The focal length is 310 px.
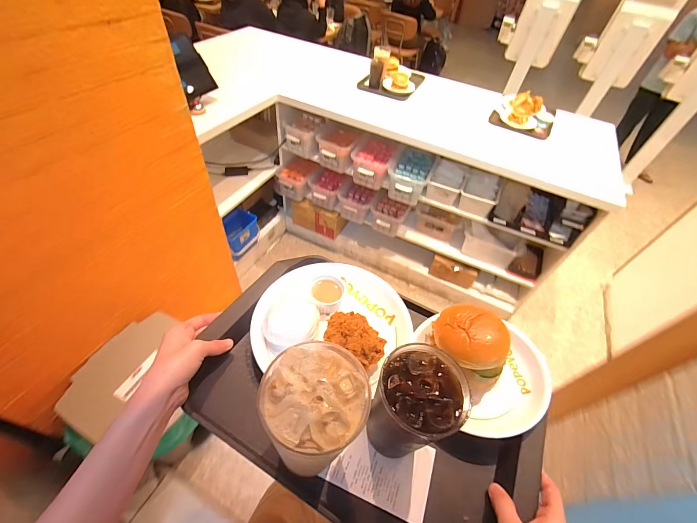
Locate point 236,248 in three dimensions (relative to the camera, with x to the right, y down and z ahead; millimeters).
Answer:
(-633, -76, 1771)

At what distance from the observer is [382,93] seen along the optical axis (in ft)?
5.39

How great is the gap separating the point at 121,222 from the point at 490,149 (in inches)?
61.80

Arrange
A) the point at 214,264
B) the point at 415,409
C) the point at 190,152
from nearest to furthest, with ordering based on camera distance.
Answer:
the point at 415,409, the point at 190,152, the point at 214,264

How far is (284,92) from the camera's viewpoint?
156.8 cm

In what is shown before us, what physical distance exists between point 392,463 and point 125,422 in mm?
282

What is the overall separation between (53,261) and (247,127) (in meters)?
1.40

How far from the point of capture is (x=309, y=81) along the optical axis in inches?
63.75

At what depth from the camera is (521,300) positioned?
178.8cm

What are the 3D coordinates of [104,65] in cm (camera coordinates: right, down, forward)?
(-59.8, -48.0, 76.9)

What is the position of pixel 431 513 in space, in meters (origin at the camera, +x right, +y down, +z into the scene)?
(0.089, 0.269, 0.335)

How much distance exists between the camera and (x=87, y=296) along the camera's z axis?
0.97m

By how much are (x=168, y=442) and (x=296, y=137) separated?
1439 millimetres

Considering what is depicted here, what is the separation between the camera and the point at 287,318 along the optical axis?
1.399ft

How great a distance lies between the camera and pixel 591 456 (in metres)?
0.49

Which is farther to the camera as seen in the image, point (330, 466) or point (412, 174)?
point (412, 174)

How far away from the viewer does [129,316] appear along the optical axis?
1.10 metres

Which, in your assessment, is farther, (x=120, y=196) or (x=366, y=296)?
(x=120, y=196)

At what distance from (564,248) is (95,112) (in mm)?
1771

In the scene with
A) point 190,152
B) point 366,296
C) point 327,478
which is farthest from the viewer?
point 190,152

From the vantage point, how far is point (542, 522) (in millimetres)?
297

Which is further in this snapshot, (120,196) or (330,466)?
(120,196)

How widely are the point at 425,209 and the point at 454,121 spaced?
511 millimetres
